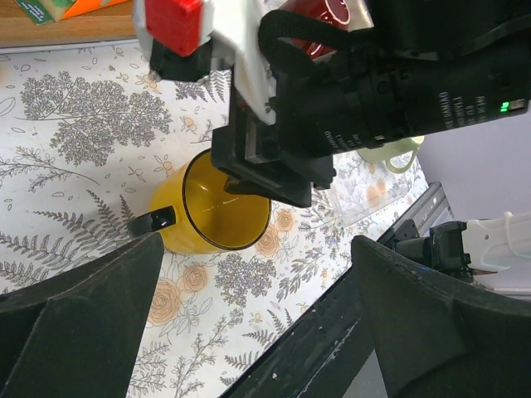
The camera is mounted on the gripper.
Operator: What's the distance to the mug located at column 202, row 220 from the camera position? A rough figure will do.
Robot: Roughly 0.34 m
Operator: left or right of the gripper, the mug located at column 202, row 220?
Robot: Left
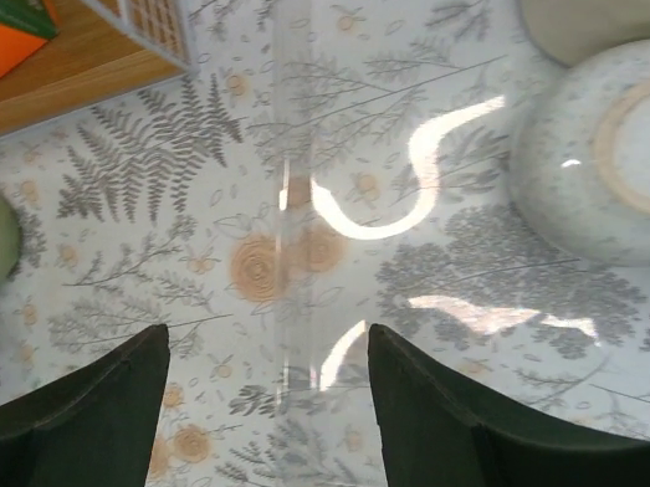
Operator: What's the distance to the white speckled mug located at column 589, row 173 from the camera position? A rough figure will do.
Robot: Roughly 0.19 m
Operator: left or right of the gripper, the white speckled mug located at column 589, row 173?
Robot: Right
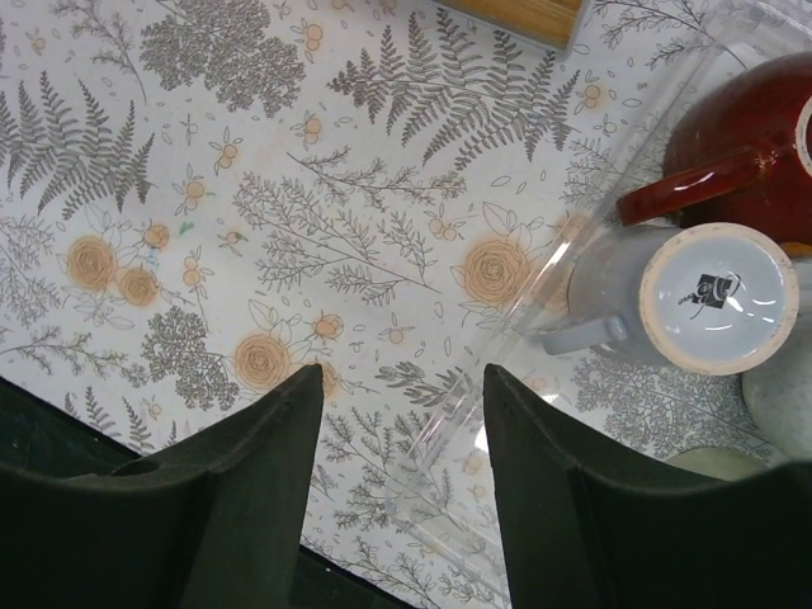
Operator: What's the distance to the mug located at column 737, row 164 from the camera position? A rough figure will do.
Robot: Roughly 0.23 m
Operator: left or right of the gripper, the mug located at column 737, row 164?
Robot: Right
